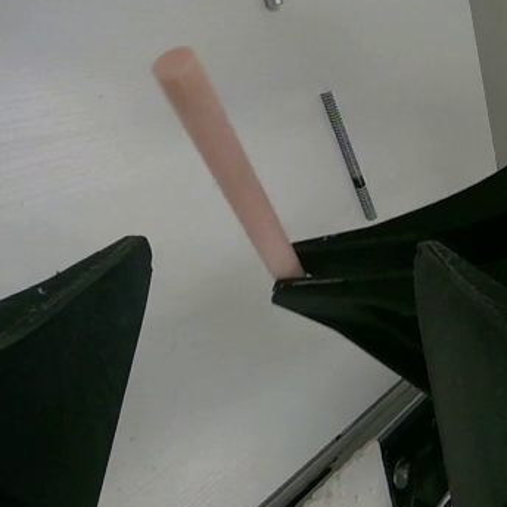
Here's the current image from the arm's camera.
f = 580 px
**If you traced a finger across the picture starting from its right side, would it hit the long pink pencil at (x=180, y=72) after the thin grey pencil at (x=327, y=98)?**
yes

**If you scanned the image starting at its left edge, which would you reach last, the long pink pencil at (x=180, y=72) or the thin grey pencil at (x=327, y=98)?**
the thin grey pencil

